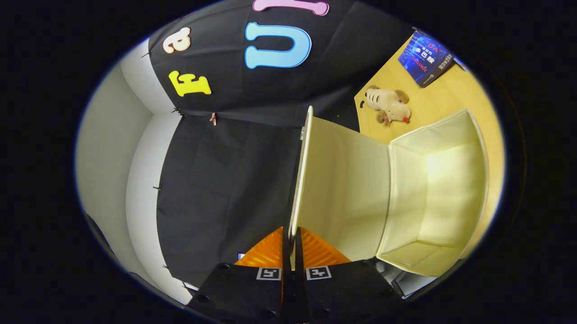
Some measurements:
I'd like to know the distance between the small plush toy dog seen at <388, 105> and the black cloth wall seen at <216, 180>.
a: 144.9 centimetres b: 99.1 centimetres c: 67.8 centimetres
b
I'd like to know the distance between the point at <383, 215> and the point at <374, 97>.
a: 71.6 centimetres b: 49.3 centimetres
b
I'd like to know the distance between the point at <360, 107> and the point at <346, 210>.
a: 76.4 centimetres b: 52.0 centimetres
a
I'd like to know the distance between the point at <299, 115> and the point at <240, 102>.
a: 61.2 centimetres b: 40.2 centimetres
b
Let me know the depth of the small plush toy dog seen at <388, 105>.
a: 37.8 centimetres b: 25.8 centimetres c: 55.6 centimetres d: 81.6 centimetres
a
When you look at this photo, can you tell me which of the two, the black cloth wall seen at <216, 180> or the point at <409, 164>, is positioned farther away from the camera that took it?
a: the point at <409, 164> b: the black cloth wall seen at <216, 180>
b
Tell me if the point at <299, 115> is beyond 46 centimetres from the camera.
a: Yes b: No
a
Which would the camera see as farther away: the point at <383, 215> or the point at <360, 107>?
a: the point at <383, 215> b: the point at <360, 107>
b
